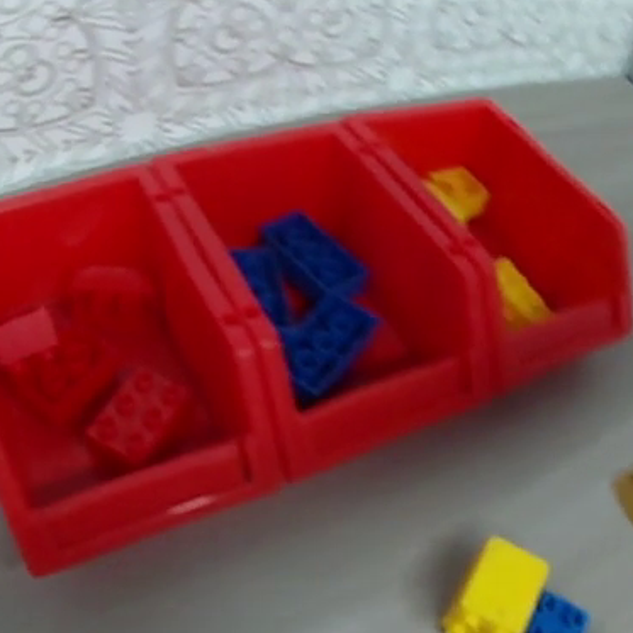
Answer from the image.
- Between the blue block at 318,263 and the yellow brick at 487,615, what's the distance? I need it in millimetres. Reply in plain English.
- A straight line from the blue block at 318,263 to the yellow brick at 487,615 would be 219 mm long.
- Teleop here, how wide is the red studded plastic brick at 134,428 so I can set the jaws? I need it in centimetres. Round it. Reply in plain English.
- The span of the red studded plastic brick at 134,428 from edge to edge is 4 cm.
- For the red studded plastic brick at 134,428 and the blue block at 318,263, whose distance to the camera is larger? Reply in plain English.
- Between the red studded plastic brick at 134,428 and the blue block at 318,263, the one lying at greater depth is the blue block.
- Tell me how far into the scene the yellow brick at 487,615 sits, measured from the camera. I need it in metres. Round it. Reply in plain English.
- In camera coordinates, the yellow brick at 487,615 has a depth of 0.28 m.
